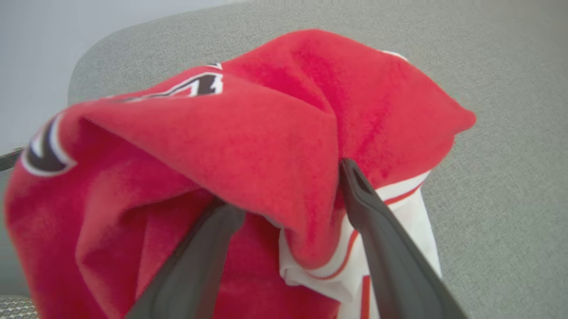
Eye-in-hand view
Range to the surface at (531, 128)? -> 184 mm.
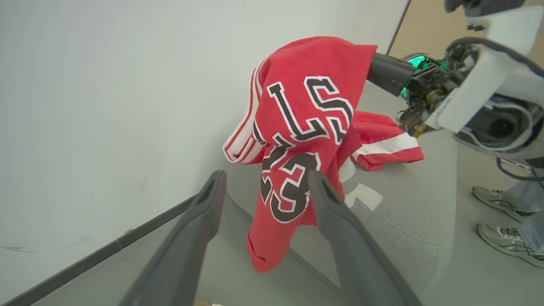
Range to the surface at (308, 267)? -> 574 mm.
